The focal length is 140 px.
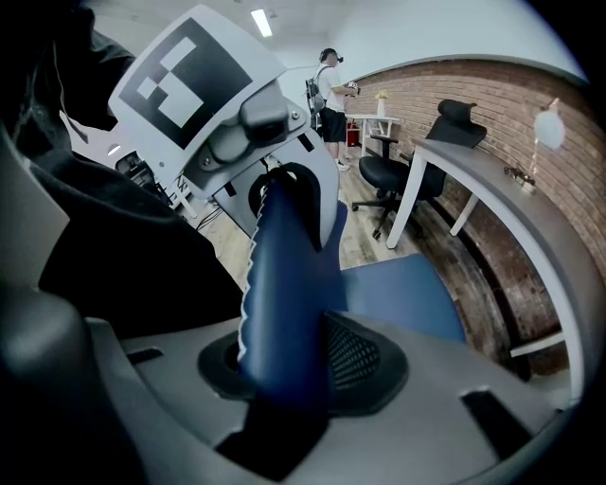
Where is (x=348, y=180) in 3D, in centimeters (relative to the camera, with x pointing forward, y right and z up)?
(171.0, 57.8, 77.3)

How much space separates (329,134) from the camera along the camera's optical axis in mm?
1599

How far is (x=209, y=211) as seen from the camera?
169.3 centimetres

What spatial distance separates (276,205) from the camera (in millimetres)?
113

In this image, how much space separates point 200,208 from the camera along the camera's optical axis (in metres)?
1.814

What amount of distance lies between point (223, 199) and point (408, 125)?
2131 mm

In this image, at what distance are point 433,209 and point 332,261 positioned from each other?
166.9 cm

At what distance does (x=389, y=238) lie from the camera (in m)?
0.925

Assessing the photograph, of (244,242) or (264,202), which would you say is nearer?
(264,202)

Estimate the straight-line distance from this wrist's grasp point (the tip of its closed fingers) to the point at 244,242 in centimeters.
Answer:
120.6

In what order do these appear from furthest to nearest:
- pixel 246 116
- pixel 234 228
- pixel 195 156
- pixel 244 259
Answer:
1. pixel 234 228
2. pixel 244 259
3. pixel 195 156
4. pixel 246 116

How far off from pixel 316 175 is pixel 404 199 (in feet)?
2.675

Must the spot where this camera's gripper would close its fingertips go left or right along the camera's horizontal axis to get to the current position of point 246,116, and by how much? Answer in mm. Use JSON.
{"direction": "left", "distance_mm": 25}

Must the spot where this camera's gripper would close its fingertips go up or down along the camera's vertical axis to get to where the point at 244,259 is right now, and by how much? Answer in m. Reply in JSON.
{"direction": "down", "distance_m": 0.096}

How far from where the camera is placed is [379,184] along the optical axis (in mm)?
796

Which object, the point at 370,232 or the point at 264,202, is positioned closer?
the point at 264,202

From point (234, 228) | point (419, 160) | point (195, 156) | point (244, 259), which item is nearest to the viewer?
point (195, 156)

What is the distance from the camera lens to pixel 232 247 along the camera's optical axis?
3.858 ft

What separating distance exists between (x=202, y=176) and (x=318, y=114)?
6.705 ft

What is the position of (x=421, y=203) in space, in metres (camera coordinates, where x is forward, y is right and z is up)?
(1.241, 1.260, 0.398)

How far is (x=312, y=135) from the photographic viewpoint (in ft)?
0.302

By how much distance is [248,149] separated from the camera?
0.088 m

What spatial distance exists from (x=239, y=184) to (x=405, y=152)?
2119 millimetres

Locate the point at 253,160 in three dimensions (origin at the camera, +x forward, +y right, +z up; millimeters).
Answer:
(93, -37, 58)

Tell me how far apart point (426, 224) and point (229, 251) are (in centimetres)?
177.1

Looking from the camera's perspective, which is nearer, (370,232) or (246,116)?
(246,116)

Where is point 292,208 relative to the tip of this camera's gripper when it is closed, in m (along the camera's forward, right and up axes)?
(0.018, -0.004, 0.081)
